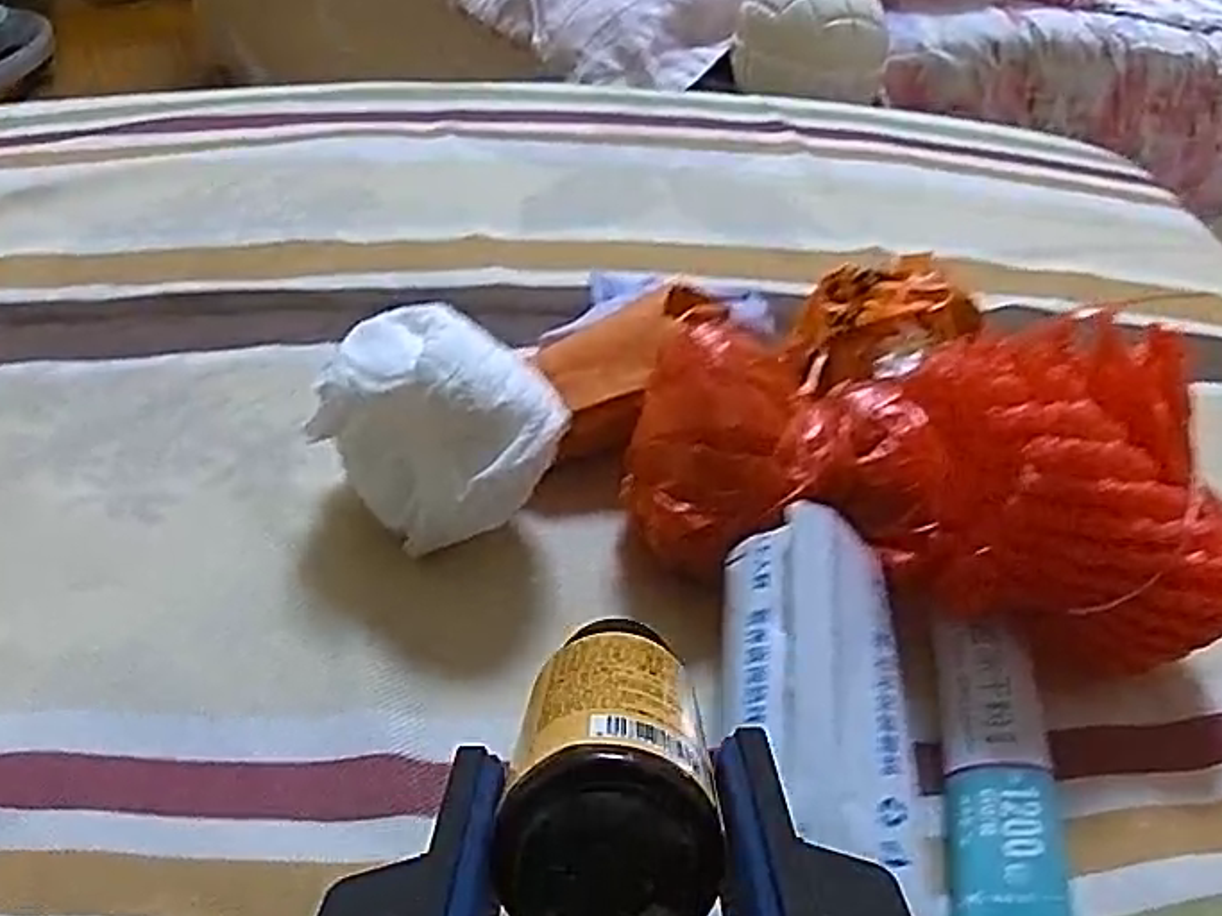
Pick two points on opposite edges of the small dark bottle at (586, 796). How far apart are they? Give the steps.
Physical span ≈ 2.1 cm
Edges: (500, 813), (711, 773)
Span in pixels = √((711 - 500)² + (813 - 773)²) = 215 px
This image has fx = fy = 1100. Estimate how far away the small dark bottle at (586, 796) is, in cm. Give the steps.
Distance from the camera = focal length × physical span / span in pixels = 1100 × 2.1 / 215 = 10.7 cm
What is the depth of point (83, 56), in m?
2.088
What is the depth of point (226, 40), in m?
1.908
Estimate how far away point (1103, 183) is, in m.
0.417
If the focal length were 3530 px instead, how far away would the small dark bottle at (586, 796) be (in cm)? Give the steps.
Distance from the camera = focal length × physical span / span in pixels = 3530 × 2.1 / 215 = 34.5 cm
